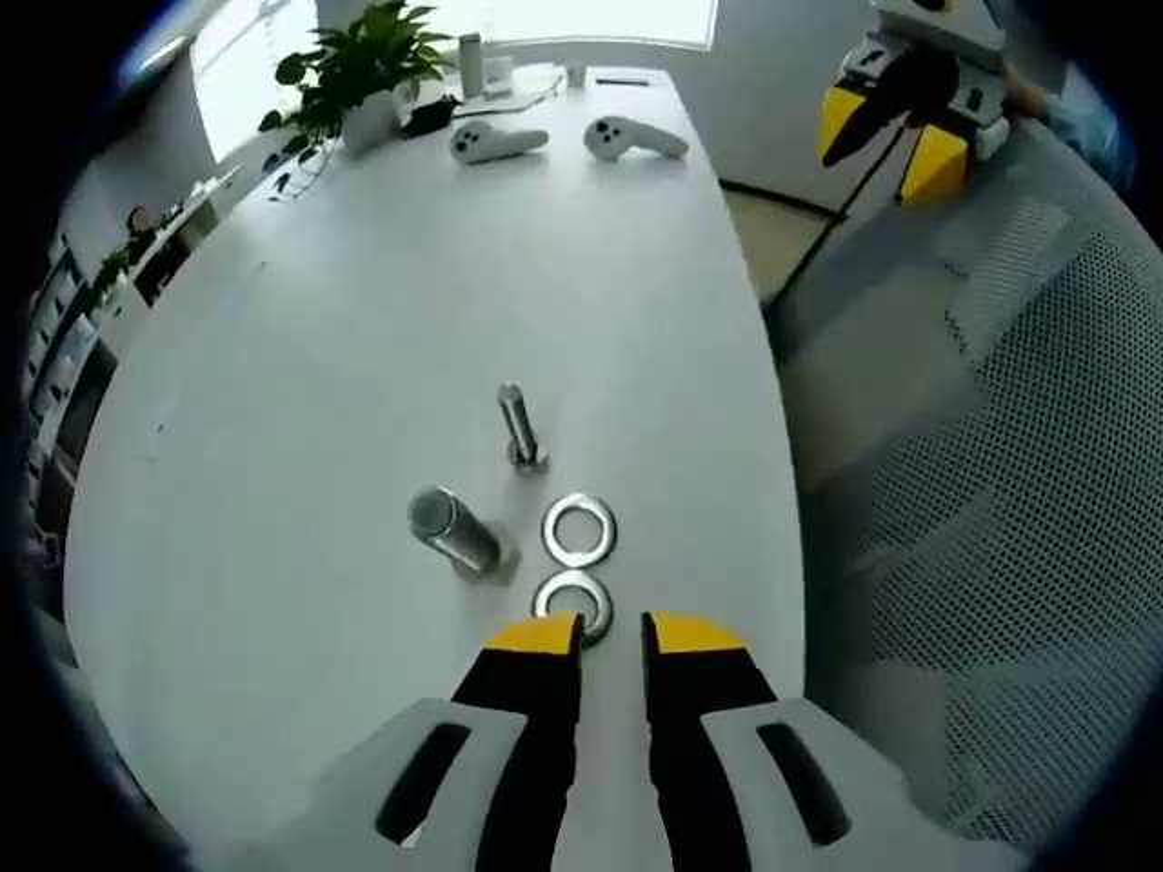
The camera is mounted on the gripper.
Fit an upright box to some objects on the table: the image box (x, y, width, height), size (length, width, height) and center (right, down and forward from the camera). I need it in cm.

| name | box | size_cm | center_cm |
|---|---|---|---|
| thin metal bolt | [409, 487, 93, 87] | [1.9, 1.8, 6.9] | [-4.5, 4.1, 14.4] |
| thin metal bolt | [498, 383, 49, 89] | [1.7, 1.1, 6.2] | [-2.9, 0.0, 17.1] |

